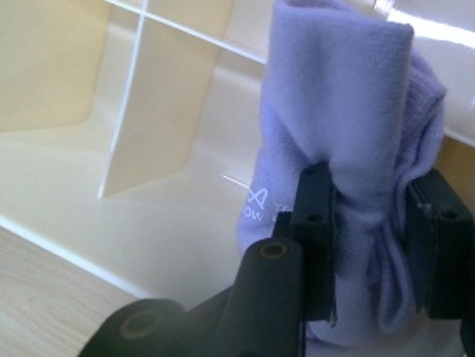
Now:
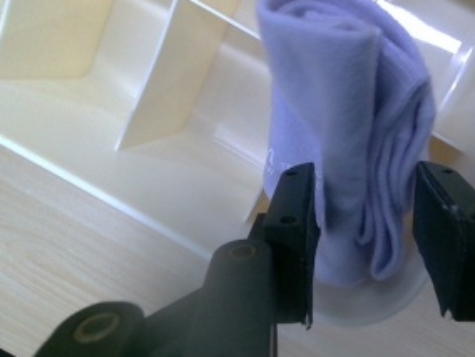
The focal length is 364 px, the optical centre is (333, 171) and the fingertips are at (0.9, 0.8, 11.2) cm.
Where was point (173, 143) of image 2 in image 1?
[172, 183]
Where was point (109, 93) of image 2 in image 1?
[106, 134]
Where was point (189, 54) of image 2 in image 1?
[178, 83]
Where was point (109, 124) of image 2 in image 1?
[101, 168]
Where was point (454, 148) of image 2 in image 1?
out of view
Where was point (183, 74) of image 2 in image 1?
[173, 106]
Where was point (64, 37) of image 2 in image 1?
[54, 82]
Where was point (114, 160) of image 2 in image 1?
[99, 208]
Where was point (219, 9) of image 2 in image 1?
[205, 31]
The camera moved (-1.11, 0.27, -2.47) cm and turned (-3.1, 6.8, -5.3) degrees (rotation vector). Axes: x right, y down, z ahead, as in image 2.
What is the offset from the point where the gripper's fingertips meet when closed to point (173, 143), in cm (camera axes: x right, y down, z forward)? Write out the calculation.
Same point in image 1: (172, 183)
Lens distortion: small
Without the rotation = (172, 183) rotated by (3.1, -6.8, 5.3) degrees = (118, 145)
Parallax in x = 118 - 173 = -55 px
Pixels from centre = 118 - 333 = -215 px
Depth = (focal length · move right - pixels from centre · move ahead) / parallax = (364 · (-1.11) - (-215) · (-2.47)) / (-55) = (-404.04 - 531.05) / (-55) = -935.09 / (-55) = 17.0 cm
Right of the camera = (x - centre x) · depth / focal length = (173 - 333) · 17.0 / 364 = -7.5 cm
Down from the camera = (y - centre y) · depth / focal length = (143 - 171) · 17.0 / 364 = -1.3 cm
From the fingertips = (right, down, depth) - fingertips = (-7.5, -1.3, 17.0) - (0.9, 0.8, 11.2) = (-8.4, -2.1, 5.8) cm
Between the fingers? no
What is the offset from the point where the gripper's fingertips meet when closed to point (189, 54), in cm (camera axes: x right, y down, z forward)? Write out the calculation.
Same point in image 1: (178, 83)
Lens distortion: small
Without the rotation = (178, 83) rotated by (3.1, -6.8, 5.3) degrees = (132, 39)
Parallax in x = 132 - 189 = -57 px
Pixels from centre = 132 - 333 = -201 px
Depth = (focal length · move right - pixels from centre · move ahead) / parallax = (364 · (-1.11) - (-201) · (-2.47)) / (-57) = (-404.04 - 496.47) / (-57) = -900.51 / (-57) = 15.8 cm
Right of the camera = (x - centre x) · depth / focal length = (189 - 333) · 15.8 / 364 = -6.3 cm
Down from the camera = (y - centre y) · depth / focal length = (54 - 171) · 15.8 / 364 = -5.1 cm
From the fingertips = (right, down, depth) - fingertips = (-6.3, -5.1, 15.8) - (0.9, 0.8, 11.2) = (-7.2, -5.9, 4.6) cm
Between the fingers? no
